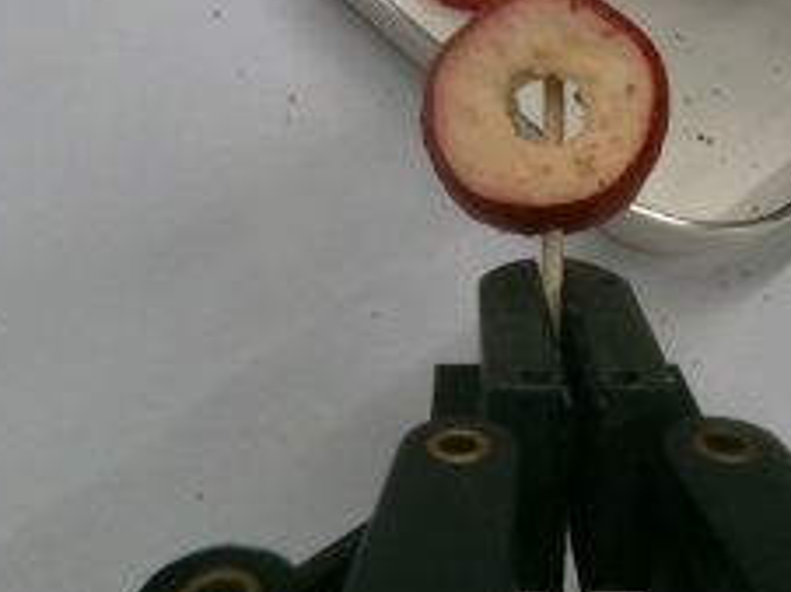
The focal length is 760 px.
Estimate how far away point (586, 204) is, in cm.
8.5
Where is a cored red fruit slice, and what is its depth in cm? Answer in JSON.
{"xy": [533, 183], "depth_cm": 8.3}
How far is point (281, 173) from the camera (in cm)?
16.2
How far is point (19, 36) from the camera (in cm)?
17.5
